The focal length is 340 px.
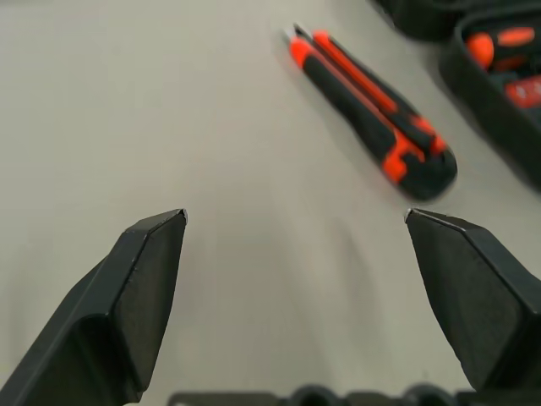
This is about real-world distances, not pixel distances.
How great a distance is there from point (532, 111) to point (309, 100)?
128mm

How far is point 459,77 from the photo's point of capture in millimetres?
203

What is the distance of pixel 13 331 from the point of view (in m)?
0.135

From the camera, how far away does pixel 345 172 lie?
18.5 cm

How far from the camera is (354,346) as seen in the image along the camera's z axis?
141 mm

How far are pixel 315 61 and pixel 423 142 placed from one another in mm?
86

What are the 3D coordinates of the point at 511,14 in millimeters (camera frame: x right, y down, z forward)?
(164, -129, 221)

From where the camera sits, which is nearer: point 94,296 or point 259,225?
point 94,296

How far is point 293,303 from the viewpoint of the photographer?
14.8 cm

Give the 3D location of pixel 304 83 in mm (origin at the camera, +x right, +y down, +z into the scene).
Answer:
(24, -81, 219)

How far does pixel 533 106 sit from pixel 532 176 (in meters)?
0.043

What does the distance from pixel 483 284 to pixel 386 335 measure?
0.085m

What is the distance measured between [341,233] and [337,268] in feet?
0.062

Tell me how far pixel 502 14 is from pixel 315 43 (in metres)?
0.127

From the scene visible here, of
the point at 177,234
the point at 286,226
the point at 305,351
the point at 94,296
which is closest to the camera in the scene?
the point at 94,296

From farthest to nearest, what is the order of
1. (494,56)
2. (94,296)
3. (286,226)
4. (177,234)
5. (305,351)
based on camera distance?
(494,56) > (286,226) > (305,351) > (177,234) > (94,296)

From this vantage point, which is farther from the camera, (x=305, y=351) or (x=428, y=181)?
(x=428, y=181)

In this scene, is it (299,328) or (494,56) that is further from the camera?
(494,56)

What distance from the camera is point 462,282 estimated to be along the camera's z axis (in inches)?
2.92

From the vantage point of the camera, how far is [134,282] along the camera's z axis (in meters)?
0.065

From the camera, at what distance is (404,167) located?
0.172 m

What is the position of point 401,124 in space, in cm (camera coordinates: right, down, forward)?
(7.2, -4.5, 18.1)

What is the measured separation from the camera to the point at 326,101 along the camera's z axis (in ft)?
0.692
